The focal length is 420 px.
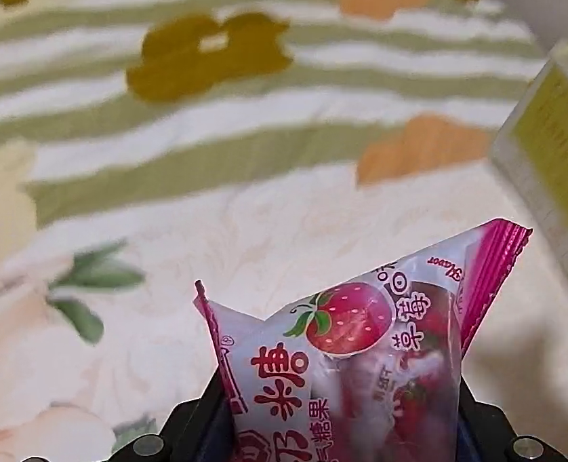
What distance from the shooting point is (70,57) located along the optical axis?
1.973 ft

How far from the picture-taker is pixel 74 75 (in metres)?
0.588

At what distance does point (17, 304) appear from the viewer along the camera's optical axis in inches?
8.76

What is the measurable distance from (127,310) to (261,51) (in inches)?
21.39

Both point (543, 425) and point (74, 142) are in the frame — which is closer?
point (543, 425)

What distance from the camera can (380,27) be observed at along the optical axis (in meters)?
0.763

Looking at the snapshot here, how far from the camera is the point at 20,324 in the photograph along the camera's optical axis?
0.214 m

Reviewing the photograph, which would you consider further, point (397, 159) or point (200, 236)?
point (397, 159)

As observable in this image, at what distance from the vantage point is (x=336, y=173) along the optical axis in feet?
1.793

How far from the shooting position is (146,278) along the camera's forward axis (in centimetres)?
24.5

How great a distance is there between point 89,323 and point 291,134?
406 millimetres

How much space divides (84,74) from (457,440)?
27.49 inches

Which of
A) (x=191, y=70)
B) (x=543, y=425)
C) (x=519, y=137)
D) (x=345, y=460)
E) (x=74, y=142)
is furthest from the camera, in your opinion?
(x=191, y=70)

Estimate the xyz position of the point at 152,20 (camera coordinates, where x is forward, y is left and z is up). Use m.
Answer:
(0.664, 0.248, 0.382)

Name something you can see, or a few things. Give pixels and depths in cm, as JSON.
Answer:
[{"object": "bed", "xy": [70, 132], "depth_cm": 53.4}, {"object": "green box", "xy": [564, 166], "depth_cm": 25.2}, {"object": "pink pack", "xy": [341, 390], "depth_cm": 9.3}]

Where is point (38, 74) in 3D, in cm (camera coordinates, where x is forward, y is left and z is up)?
(57.7, 41.6, 26.4)

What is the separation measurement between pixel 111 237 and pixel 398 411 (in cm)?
43.9

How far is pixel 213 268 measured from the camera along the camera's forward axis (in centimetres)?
25.3
